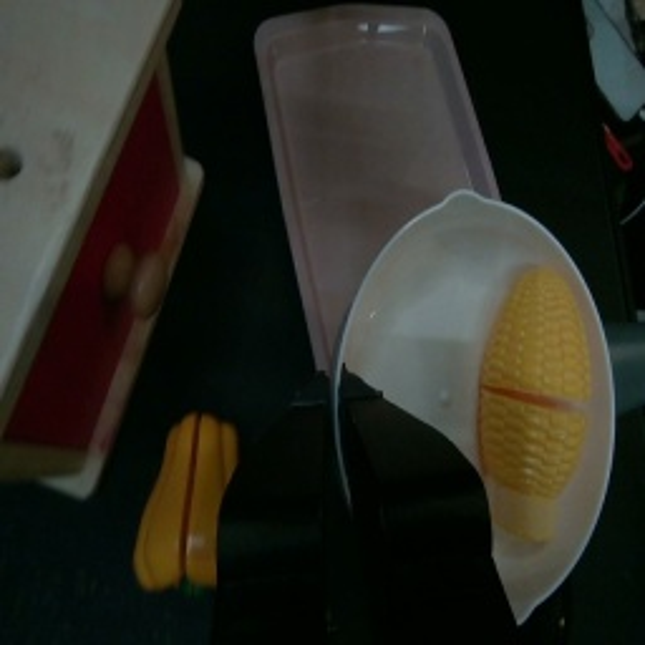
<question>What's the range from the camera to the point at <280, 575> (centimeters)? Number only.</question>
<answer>7.0</answer>
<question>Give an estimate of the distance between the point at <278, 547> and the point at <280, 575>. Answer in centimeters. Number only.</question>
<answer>0.4</answer>
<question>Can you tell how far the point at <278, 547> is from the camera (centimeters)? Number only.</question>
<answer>7.0</answer>
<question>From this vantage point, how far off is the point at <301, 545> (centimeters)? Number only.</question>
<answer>7.0</answer>
